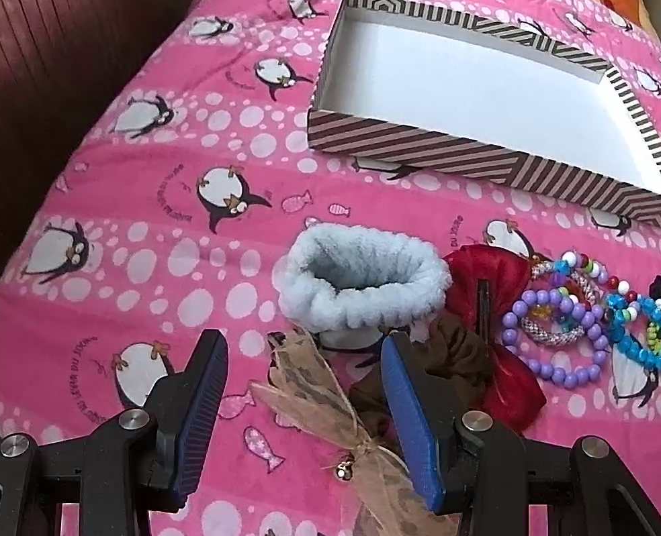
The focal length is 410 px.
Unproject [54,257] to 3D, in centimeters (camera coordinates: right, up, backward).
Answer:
(-17.4, 0.5, -22.1)

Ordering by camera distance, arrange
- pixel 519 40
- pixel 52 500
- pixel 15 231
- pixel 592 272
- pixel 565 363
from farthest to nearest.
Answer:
pixel 519 40 > pixel 15 231 > pixel 592 272 > pixel 565 363 > pixel 52 500

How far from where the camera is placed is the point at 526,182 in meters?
0.276

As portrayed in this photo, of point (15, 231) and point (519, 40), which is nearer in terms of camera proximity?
point (15, 231)

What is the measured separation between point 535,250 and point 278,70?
0.852 ft

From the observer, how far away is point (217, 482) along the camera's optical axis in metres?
0.173

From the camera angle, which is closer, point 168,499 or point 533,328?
point 168,499

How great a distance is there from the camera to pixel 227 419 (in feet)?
0.625

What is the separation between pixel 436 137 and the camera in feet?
0.841

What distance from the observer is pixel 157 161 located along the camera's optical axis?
0.271 metres

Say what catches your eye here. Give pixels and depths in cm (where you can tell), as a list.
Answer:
- tan mesh bow (348,429)
- pale blue fluffy scrunchie (361,285): 20.5 cm
- empty striped box (495,156): 26.1 cm

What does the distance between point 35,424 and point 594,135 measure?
50.3cm

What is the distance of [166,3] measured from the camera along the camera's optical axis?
534 mm

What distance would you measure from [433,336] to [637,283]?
20.3 centimetres

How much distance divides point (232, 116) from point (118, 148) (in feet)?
0.303

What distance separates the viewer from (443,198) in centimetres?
27.5

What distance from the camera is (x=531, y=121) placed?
1.096 feet

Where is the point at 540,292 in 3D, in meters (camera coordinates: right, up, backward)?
(0.123, -0.015, -0.221)
